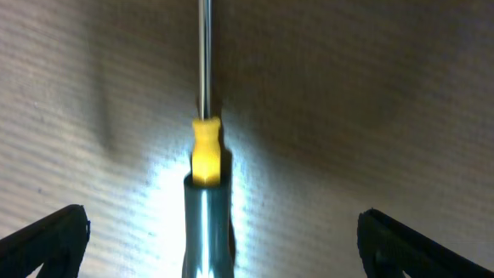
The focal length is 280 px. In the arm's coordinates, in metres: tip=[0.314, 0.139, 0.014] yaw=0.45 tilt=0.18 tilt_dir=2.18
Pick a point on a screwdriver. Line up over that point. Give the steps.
Screwdriver: pixel (207, 256)
Where the gripper would land: (222, 202)
Error right in the image: about -0.005 m
Error up in the image: about -0.024 m
Image right, in the arm's axes = (cos(yaw), sin(yaw)) = (cos(0.45), sin(0.45)) = (0.900, 0.435)
Image up, in the arm's axes = (-sin(yaw), cos(yaw)) = (-0.435, 0.900)
Move = error right * image right + error up * image up = -0.005 * (0.900, 0.435) + (-0.024) * (-0.435, 0.900) = (0.006, -0.024) m
Target = tip + move = (0.314, 0.139) + (0.006, -0.024) = (0.320, 0.115) m
Length of the move = sqrt(0.006^2 + (-0.024)^2) = 0.025 m
Lined up before the move (within 0.02 m)? 0.025 >= 0.02, so no
